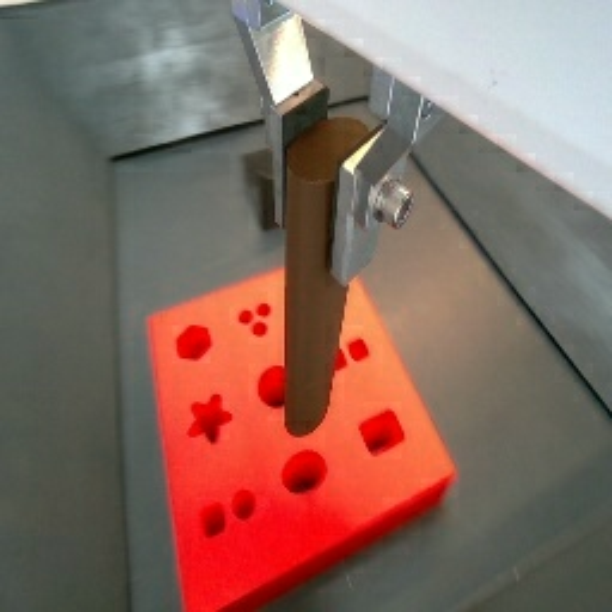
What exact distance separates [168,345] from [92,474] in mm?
110

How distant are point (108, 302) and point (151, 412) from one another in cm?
13.5

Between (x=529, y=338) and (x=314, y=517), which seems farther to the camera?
(x=529, y=338)

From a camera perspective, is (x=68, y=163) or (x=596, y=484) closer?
(x=596, y=484)

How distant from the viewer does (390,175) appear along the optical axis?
0.103 metres

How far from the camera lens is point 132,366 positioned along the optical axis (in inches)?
16.78

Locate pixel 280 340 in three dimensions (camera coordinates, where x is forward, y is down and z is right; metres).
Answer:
(0.384, 0.025, -0.018)

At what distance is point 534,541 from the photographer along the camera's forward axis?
1.090 ft

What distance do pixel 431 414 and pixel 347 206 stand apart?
33.2cm

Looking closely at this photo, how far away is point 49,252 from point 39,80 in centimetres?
30.1

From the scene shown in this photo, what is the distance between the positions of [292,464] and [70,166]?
1.527 ft

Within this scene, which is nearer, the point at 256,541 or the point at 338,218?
the point at 338,218

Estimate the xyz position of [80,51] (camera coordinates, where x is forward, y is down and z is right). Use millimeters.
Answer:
(617, -322, -365)

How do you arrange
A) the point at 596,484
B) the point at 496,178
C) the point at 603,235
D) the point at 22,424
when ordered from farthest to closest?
the point at 496,178 → the point at 603,235 → the point at 596,484 → the point at 22,424

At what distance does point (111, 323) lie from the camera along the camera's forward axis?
0.446m

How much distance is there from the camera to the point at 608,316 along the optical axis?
0.414 m

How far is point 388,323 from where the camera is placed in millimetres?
460

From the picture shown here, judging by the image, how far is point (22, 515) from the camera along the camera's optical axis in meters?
0.279

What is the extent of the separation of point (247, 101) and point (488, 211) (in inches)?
17.28

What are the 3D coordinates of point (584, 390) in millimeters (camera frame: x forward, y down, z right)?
(412, 69, 318)

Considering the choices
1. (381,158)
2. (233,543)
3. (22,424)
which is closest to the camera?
(381,158)

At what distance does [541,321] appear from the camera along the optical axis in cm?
45.6

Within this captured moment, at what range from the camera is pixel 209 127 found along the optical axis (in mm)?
672
